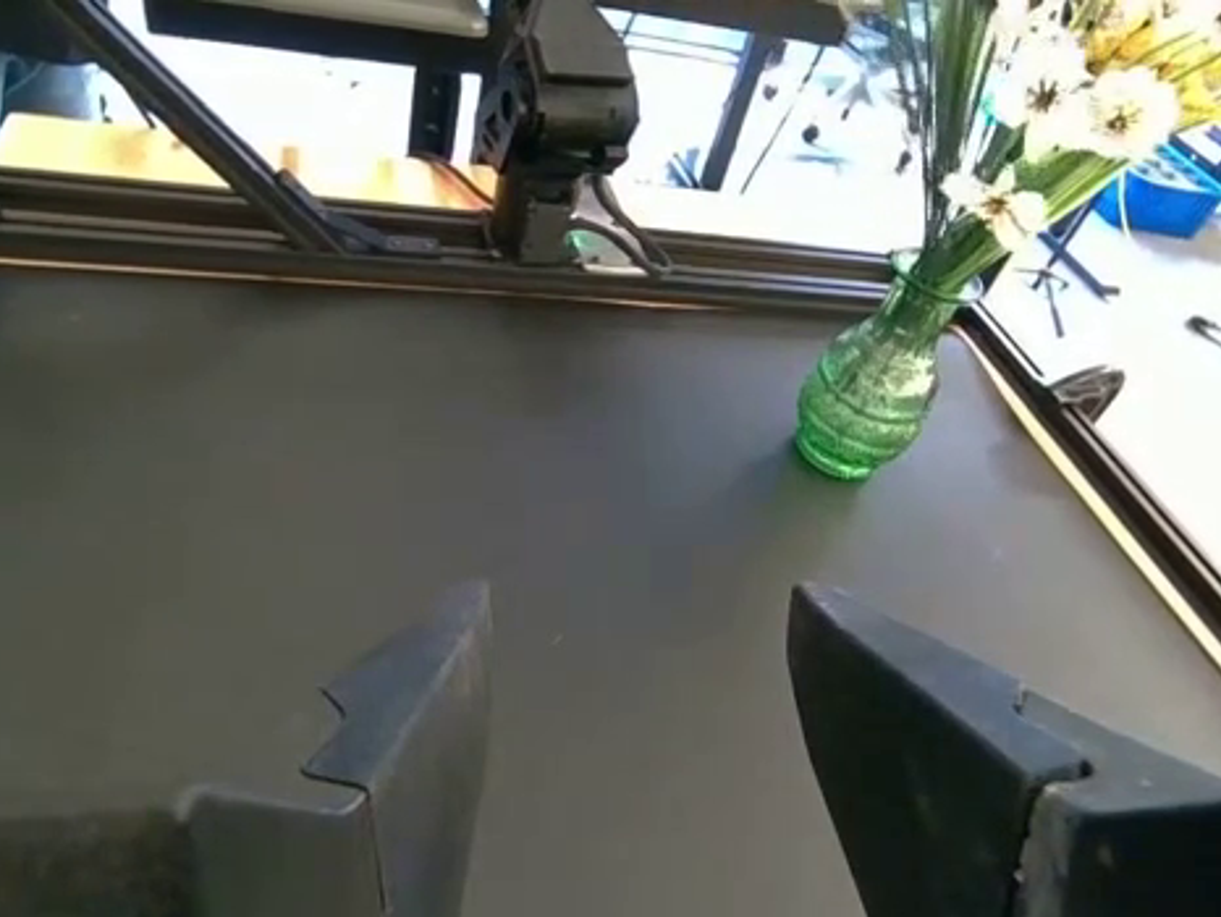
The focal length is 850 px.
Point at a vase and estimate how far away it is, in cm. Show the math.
Location: (871, 383)
Edges: (830, 476), (920, 278)
Size in the image = √((920 − 830)² + (476 − 278)²) = 217 px
Actual size ≈ 12.6 cm
Distance from the camera = focal length × actual size / size in the image = 850 × 12.6 / 217 = 49.4 cm
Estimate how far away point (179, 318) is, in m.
0.503
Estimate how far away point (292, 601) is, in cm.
38.4
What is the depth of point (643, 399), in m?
0.544
